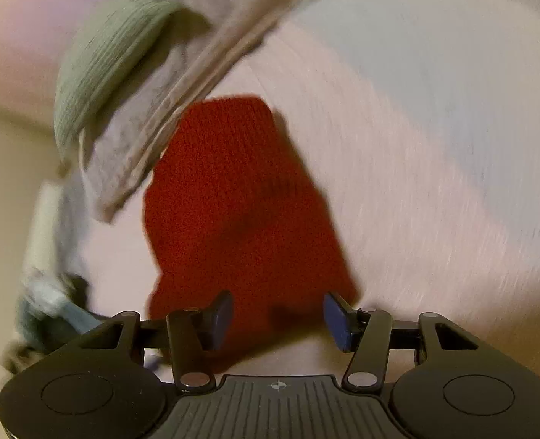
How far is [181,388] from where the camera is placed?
2.13 inches

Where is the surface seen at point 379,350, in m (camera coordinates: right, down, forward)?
(0.030, 0.035, 0.067)

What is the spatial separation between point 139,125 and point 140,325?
1.775 feet

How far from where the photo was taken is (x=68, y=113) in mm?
482

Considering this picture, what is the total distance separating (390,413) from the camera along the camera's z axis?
0.044 m

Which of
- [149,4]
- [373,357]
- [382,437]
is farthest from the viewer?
[149,4]

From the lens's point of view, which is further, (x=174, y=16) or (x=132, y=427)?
(x=174, y=16)

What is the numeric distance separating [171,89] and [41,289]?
75.8 cm

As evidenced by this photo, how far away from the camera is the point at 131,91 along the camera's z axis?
0.490 m

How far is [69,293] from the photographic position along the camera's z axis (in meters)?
0.725

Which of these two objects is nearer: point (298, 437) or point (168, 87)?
point (298, 437)

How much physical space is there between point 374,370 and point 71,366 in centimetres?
7.6

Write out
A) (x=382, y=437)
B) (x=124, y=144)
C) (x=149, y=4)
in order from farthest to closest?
(x=124, y=144) → (x=149, y=4) → (x=382, y=437)

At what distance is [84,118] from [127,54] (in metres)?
0.186

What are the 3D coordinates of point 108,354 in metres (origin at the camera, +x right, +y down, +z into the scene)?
(-0.043, 0.035, 0.061)

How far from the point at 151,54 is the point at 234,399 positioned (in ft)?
1.910

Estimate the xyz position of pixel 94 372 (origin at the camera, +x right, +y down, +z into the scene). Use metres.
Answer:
(-0.043, 0.036, 0.052)

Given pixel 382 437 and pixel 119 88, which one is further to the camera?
pixel 119 88

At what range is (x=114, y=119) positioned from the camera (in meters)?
0.520

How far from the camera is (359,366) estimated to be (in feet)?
0.201

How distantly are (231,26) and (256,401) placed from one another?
52.5cm

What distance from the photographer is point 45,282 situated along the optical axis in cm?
71.4

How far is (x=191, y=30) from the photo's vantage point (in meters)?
0.425
